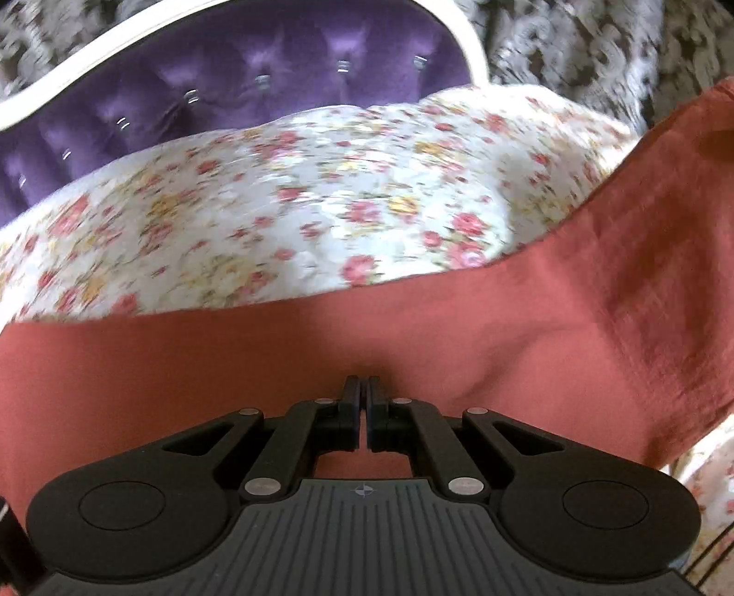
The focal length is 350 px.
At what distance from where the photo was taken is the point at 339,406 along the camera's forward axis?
101mm

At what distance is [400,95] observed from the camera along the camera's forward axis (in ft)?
1.298

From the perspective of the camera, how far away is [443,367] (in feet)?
0.555

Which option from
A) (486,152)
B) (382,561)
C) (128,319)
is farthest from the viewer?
(486,152)

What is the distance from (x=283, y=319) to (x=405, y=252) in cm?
8.9

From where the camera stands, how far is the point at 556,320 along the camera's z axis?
0.611 feet

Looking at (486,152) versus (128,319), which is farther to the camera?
(486,152)

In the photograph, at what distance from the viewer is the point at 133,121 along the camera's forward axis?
1.006 feet

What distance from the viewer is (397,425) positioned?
0.310ft

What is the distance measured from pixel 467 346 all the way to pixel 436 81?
393mm

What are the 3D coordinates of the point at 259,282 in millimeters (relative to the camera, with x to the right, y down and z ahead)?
(-67, -10, 208)

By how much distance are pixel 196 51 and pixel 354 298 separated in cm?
34.9

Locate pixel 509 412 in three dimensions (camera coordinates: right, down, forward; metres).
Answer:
(0.070, 0.056, 0.152)

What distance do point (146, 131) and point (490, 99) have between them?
44.8 cm

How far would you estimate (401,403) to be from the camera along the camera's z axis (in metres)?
0.100

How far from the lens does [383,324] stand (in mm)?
185

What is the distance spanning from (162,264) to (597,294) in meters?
0.306

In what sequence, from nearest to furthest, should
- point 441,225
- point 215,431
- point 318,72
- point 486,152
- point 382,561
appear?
point 382,561
point 215,431
point 441,225
point 486,152
point 318,72

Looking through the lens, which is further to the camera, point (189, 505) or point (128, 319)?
point (128, 319)

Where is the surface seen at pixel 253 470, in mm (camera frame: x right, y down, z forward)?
(-24, 36, 64)

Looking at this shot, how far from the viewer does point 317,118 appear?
1.150ft

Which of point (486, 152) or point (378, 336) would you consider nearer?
point (378, 336)

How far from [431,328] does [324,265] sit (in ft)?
0.259
